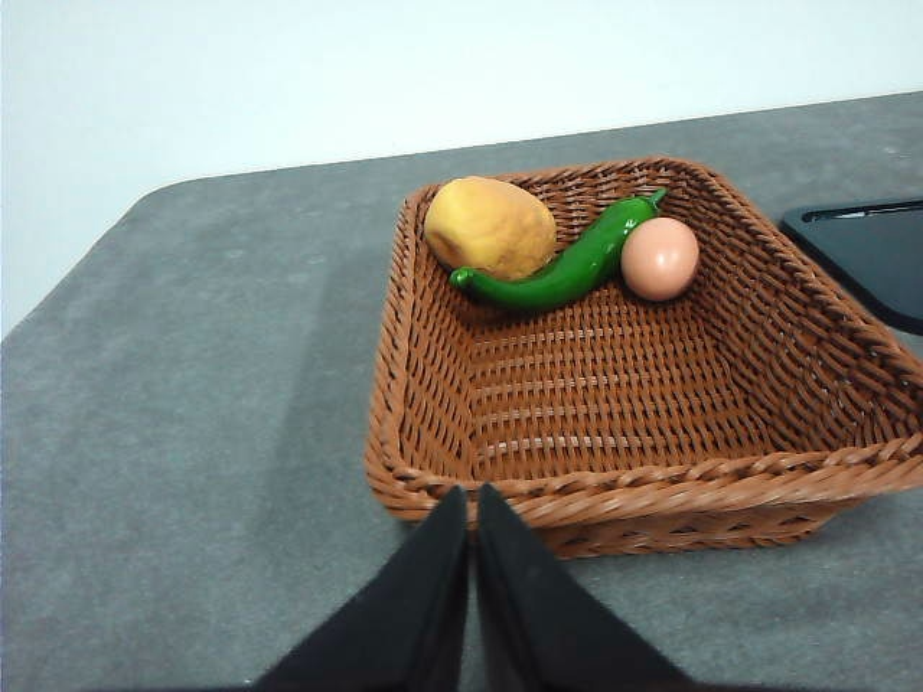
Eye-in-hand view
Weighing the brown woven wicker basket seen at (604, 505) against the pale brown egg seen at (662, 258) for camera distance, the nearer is the brown woven wicker basket.
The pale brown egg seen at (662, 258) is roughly 4.3 cm across.
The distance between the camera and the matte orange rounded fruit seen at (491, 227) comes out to 34.9 cm.
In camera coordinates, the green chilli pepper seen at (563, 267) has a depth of 37.9 cm.
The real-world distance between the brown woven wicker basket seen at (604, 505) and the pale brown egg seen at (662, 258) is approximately 20.1 cm.
